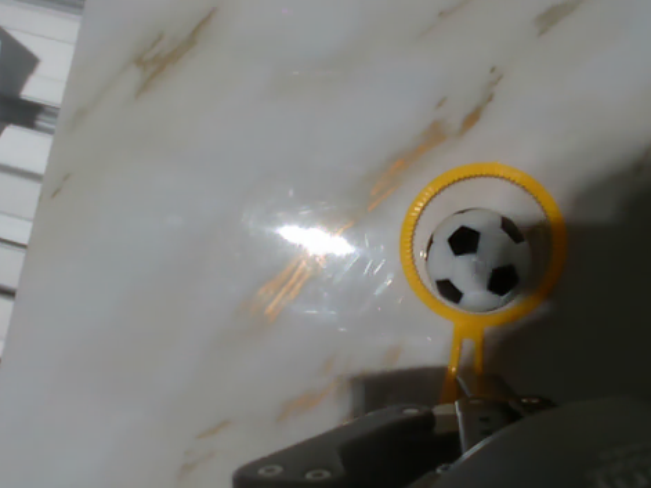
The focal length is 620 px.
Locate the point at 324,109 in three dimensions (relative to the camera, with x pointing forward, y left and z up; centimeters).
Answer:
(23.5, 0.0, 5.0)

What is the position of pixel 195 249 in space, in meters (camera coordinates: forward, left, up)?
(0.239, 0.049, -0.002)

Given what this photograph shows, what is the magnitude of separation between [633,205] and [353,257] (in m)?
0.105

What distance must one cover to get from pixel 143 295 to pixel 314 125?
3.57 inches

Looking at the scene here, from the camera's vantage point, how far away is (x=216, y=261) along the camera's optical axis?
23.8cm

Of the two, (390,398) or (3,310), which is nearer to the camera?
(390,398)

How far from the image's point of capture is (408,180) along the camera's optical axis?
230mm

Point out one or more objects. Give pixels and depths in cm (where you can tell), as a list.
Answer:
- bubble ring [481,245]
- marble counter [199,161]: 24.0 cm

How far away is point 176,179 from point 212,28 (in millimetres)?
58

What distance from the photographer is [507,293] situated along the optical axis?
19.8 cm

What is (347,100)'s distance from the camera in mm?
234

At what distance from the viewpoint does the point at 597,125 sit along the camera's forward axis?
8.78 inches

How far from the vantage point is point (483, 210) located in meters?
0.203

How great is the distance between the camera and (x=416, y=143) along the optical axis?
0.755 ft

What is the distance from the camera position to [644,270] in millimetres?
221

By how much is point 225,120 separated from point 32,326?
0.107 meters
